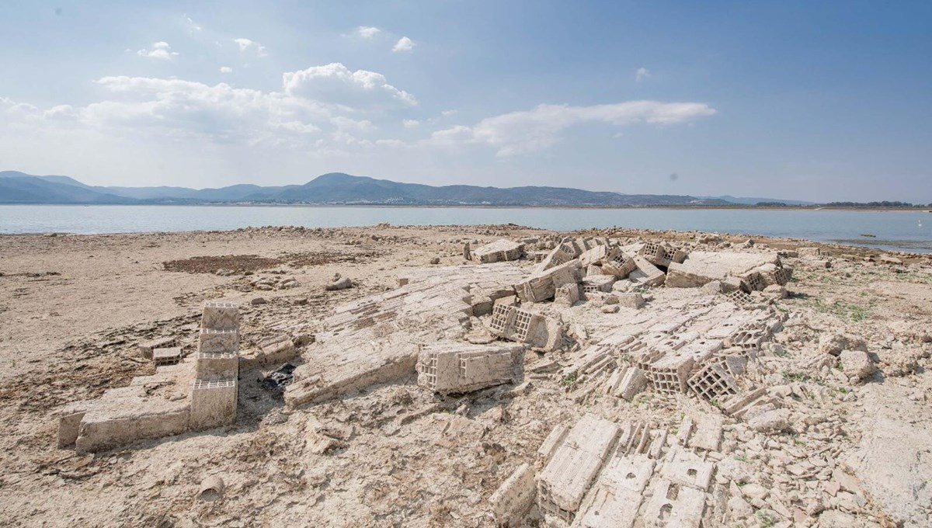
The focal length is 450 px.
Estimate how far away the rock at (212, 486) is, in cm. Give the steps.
Endpoints: (199, 488), (225, 488)
Physical size ≈ 26.5 cm
Size in the image = 225 − 199 = 26 px
Depth = focal length × physical size / size in the image = 450 × 26.5 / 26 = 458.7 cm
